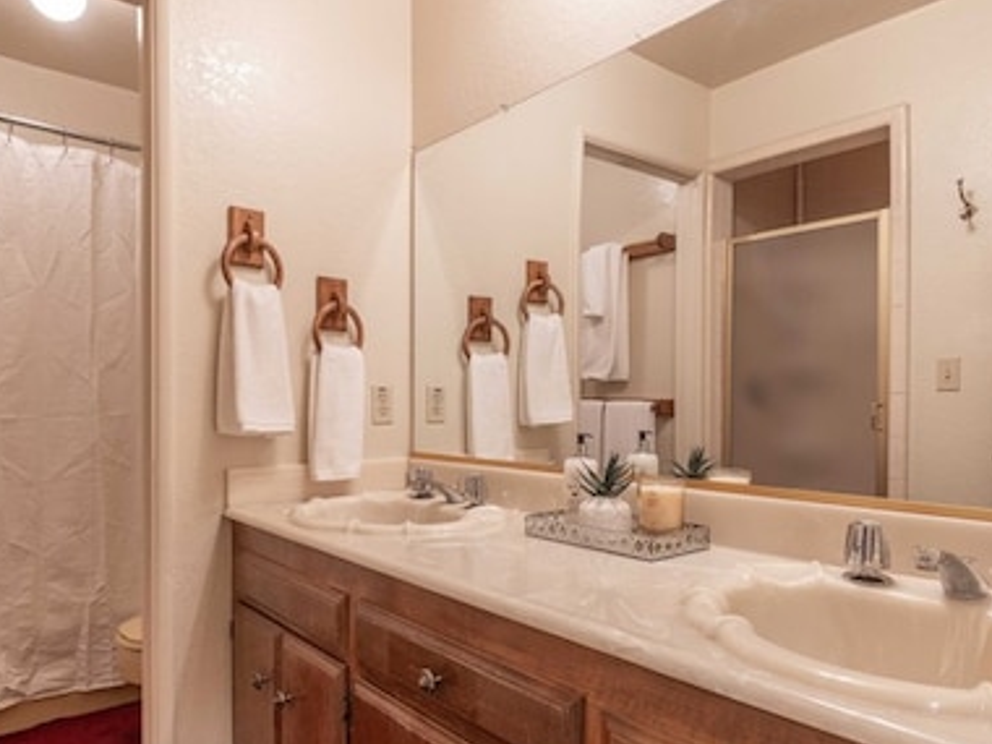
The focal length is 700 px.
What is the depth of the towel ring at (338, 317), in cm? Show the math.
Edge pixels: (320, 275), (320, 350)
True size ≈ 20.0 cm
Size in pixels = 350 − 275 = 75 px
Depth = focal length × true size / size in pixels = 700 × 20.0 / 75 = 186.7 cm
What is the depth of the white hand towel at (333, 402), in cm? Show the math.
Edge pixels: (337, 341), (337, 482)
True size ≈ 36.5 cm
Size in pixels = 482 − 341 = 141 px
Depth = focal length × true size / size in pixels = 700 × 36.5 / 141 = 181.2 cm
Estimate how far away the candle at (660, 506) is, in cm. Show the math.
Edge pixels: (660, 480), (660, 533)
True size ≈ 9.7 cm
Size in pixels = 533 − 480 = 53 px
Depth = focal length × true size / size in pixels = 700 × 9.7 / 53 = 128.1 cm
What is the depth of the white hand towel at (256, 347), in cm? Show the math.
Edge pixels: (254, 278), (254, 436)
True size ≈ 37.7 cm
Size in pixels = 436 − 278 = 158 px
Depth = focal length × true size / size in pixels = 700 × 37.7 / 158 = 167.0 cm
